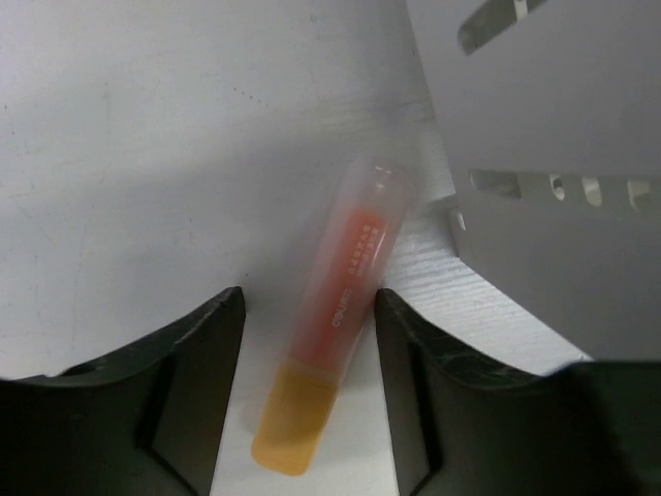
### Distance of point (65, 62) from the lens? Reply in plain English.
Point (65, 62) appears at a camera distance of 13.5 centimetres.

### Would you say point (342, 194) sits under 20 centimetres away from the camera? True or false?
true

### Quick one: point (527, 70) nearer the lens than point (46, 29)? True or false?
true

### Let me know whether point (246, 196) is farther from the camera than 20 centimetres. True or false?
false

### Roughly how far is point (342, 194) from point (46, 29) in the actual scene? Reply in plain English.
Going straight from point (342, 194) to point (46, 29) covers 11.3 centimetres.

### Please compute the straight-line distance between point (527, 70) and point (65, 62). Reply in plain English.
As the crow flies, point (527, 70) to point (65, 62) is 14.3 centimetres.

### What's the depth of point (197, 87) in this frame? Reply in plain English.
Seen from the camera, point (197, 87) lies at a depth of 13.6 centimetres.

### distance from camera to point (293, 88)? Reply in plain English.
Point (293, 88) is at a depth of 13.6 centimetres.

